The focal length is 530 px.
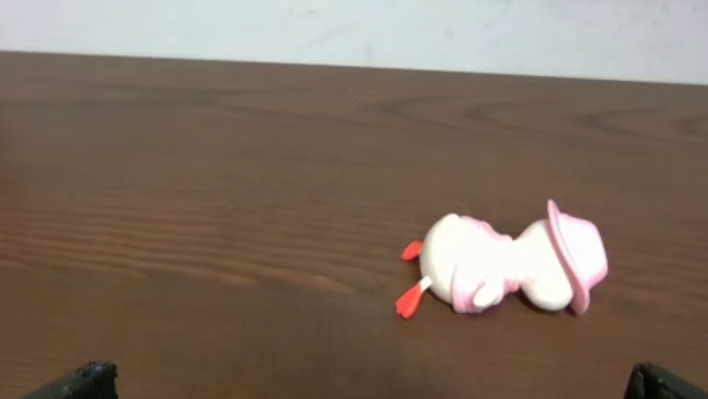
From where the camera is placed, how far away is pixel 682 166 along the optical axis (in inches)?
17.33

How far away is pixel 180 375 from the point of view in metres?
0.280

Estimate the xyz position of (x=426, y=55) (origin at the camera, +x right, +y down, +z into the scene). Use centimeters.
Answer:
(8.1, -15.8, 58.0)

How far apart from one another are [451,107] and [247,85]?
21.7cm

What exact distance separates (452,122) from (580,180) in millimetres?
131

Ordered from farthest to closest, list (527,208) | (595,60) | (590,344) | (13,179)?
(595,60), (13,179), (527,208), (590,344)

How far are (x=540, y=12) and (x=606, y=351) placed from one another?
37.2 cm

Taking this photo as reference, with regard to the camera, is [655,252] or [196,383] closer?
[196,383]

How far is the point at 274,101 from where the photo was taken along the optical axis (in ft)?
1.760

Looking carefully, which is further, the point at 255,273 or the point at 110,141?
the point at 110,141

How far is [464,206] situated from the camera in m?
0.397

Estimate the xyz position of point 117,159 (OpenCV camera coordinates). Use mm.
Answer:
(-200, -34, 449)

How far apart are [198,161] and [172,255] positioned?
117 mm

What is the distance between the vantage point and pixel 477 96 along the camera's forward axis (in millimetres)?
543

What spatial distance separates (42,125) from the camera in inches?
19.53

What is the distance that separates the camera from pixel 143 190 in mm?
413

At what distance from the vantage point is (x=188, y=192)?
0.411 metres

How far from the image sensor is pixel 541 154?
17.87 inches

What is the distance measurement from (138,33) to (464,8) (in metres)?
0.369

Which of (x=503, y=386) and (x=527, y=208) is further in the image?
(x=527, y=208)

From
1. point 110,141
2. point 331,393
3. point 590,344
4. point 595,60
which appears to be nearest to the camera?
point 331,393

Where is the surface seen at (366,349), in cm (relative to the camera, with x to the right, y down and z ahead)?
(0.7, 8.4, 29.3)

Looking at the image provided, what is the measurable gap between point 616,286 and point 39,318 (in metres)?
0.353
